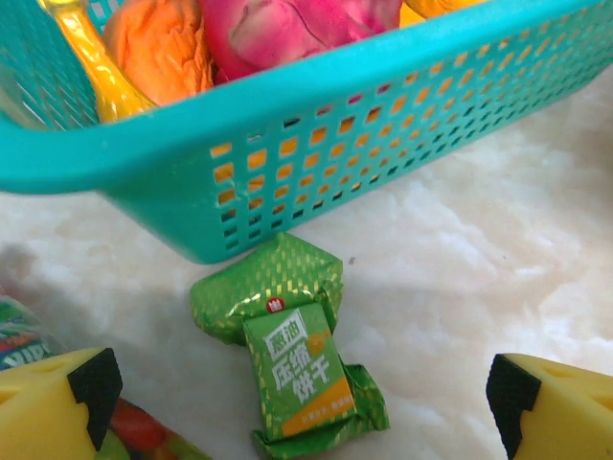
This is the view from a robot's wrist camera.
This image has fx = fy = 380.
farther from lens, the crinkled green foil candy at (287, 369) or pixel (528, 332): pixel (528, 332)
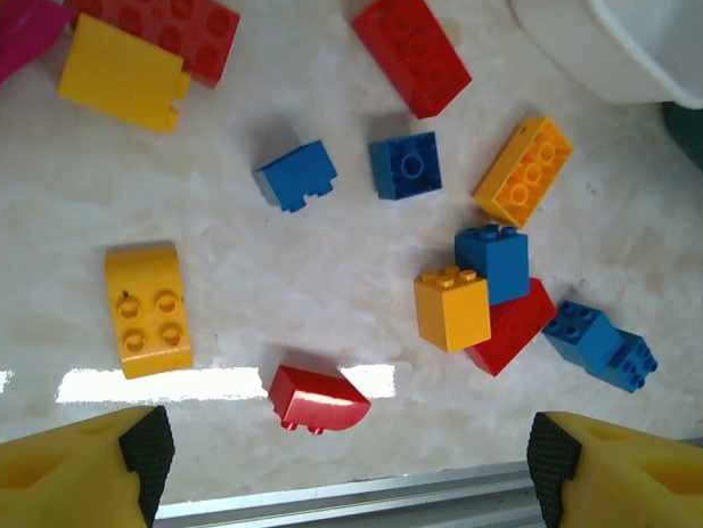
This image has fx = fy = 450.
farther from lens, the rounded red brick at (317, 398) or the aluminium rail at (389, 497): the aluminium rail
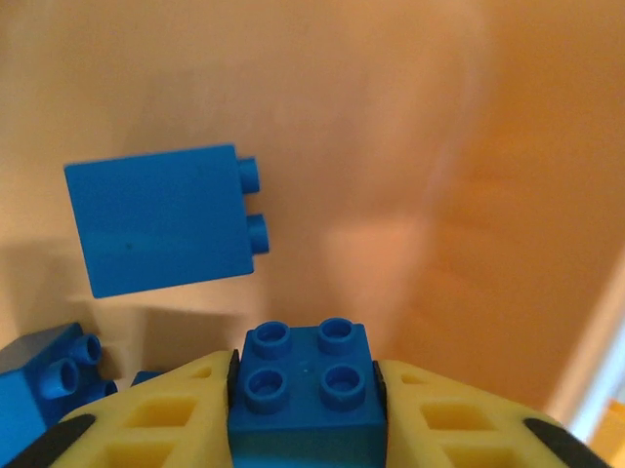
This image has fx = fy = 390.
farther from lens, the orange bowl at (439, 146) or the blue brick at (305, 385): the orange bowl
